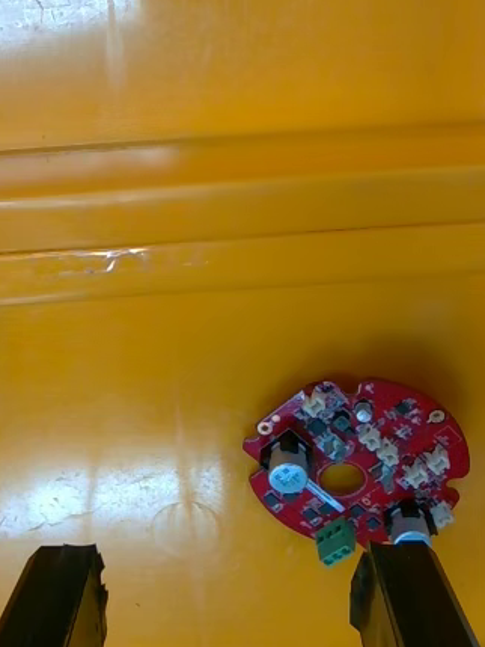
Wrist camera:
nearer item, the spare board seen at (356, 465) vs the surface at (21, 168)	The surface at (21, 168).
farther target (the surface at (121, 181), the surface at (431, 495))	The surface at (431, 495).
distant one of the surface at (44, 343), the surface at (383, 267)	The surface at (44, 343).
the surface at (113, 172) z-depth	17.8 cm.
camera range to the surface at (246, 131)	20.7 cm.
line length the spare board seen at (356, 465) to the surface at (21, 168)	17.4 cm.
